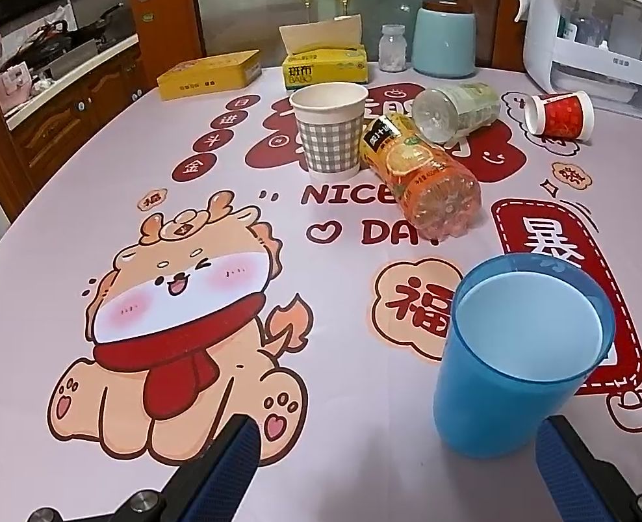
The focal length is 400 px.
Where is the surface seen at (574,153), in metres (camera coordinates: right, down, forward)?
(0.311, -0.149, 0.421)

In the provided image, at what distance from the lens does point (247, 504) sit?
0.611 ft

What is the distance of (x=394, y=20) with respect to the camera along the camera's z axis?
0.688 meters

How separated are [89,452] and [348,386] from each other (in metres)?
0.186

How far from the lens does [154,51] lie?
762 millimetres

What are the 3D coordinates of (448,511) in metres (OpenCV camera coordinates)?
(0.062, 0.129, 0.169)

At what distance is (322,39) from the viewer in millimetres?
585

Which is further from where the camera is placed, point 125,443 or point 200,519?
point 125,443

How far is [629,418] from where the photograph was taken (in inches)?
7.18

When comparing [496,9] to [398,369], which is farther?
[496,9]

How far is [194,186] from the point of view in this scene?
0.427m

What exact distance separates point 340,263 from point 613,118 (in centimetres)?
56.8

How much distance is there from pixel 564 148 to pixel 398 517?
0.466 m

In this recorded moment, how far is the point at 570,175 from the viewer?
0.383 m

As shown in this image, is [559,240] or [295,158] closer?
[559,240]

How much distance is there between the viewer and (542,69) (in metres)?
0.542

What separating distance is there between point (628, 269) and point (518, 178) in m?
0.153

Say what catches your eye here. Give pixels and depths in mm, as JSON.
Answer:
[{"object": "tablecloth", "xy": [331, 492], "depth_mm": 187}]
